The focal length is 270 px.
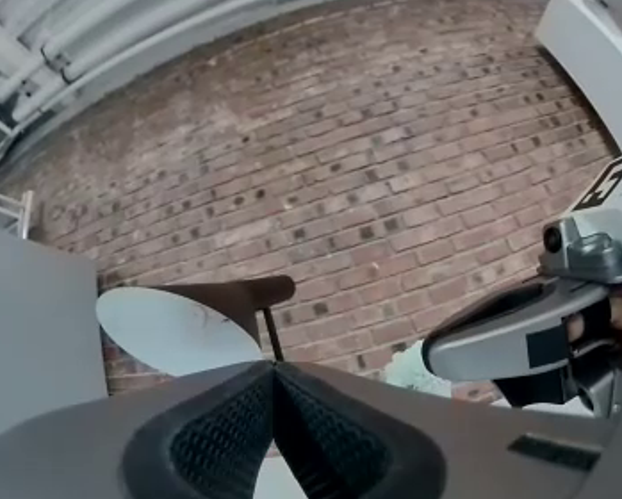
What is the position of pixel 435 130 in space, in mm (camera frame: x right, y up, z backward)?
(445, 406, -867)

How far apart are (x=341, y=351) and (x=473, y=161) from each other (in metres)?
0.747

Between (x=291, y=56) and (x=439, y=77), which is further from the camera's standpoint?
(x=291, y=56)

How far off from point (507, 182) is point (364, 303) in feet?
2.060

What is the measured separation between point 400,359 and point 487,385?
512 millimetres

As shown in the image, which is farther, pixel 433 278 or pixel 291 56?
pixel 291 56

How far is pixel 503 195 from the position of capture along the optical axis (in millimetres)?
799

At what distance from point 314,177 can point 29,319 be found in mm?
974

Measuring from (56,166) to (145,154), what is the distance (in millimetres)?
694

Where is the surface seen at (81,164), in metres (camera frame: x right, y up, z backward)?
(-1.150, 0.424, -1.023)

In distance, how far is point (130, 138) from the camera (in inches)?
39.92

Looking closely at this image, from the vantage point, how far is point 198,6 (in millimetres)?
894

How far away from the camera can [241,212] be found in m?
0.872

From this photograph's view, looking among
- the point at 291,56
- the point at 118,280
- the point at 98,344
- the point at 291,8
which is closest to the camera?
the point at 98,344

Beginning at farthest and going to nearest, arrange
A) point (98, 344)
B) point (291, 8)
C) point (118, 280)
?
1. point (291, 8)
2. point (118, 280)
3. point (98, 344)

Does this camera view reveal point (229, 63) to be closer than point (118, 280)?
No

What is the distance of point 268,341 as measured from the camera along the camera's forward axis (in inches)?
30.49

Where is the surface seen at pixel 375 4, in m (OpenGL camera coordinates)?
(0.367, 1.218, -1.056)

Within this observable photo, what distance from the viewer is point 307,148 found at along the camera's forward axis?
901 mm

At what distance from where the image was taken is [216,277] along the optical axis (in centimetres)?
83.2

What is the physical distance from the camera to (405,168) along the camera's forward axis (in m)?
0.850

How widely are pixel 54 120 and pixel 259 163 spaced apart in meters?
1.591

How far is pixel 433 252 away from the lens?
0.789 meters
